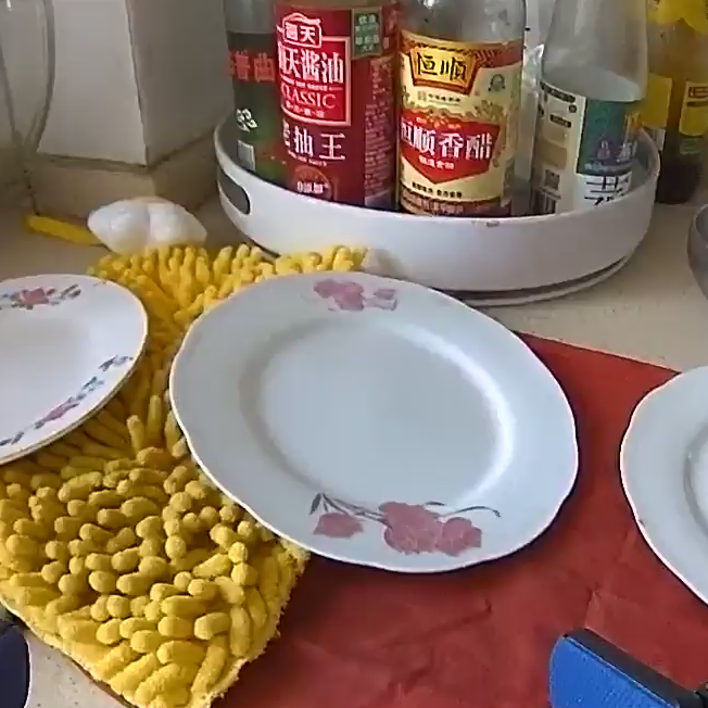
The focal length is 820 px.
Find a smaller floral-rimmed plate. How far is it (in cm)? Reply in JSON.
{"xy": [4, 367], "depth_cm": 39.6}
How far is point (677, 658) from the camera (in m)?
0.26
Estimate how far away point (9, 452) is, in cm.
32.2
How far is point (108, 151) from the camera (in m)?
0.53
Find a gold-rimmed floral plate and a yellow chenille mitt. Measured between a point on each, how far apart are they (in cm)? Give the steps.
Gold-rimmed floral plate: pixel (379, 421), depth ≈ 34.6 cm
Yellow chenille mitt: pixel (101, 539), depth ≈ 29.9 cm
Difference across the image ≈ 11.8 cm
Depth difference = 34.6 - 29.9 = 4.7 cm
Straight-line distance = sqrt(difference across the image^2 + depth difference^2) = sqrt(11.8^2 + 4.7^2) = 12.7 cm
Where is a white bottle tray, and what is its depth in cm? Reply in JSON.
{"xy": [481, 260], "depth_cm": 41.5}
